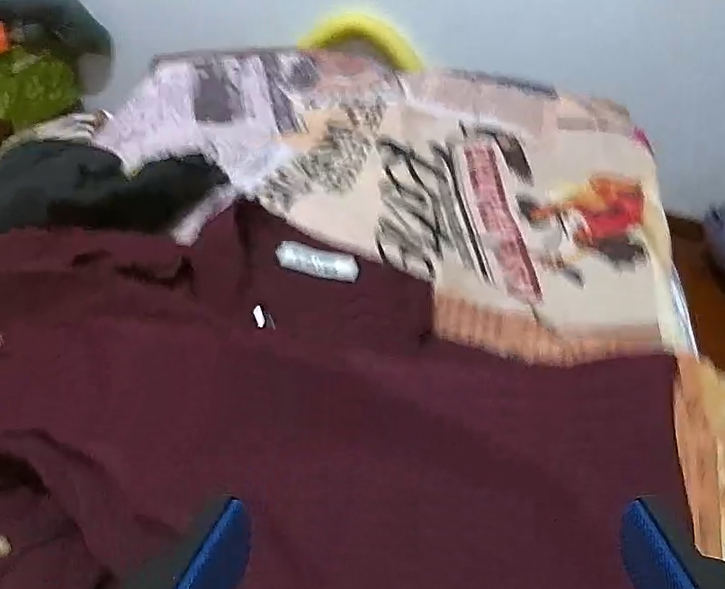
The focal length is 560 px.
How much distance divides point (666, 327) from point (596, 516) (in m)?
0.334

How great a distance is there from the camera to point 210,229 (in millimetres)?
414

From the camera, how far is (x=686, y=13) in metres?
1.145

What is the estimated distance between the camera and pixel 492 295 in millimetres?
488

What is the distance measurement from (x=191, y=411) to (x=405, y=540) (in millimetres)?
147

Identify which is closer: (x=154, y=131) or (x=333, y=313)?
(x=333, y=313)

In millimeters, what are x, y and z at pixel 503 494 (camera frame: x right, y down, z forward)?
(69, 98, 254)

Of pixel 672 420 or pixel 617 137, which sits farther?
pixel 617 137

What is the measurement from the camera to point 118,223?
0.454m

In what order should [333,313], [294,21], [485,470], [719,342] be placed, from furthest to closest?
1. [294,21]
2. [719,342]
3. [333,313]
4. [485,470]

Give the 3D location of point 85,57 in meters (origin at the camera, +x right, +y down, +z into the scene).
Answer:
(-1.016, -0.876, 1.699)

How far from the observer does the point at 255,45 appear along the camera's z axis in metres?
1.557

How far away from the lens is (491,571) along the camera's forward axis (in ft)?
0.738

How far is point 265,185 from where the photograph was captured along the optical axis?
541mm

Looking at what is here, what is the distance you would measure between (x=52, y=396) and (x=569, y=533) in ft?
1.113

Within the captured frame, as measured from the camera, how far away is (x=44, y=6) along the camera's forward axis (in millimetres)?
1362

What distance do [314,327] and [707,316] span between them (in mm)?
1238
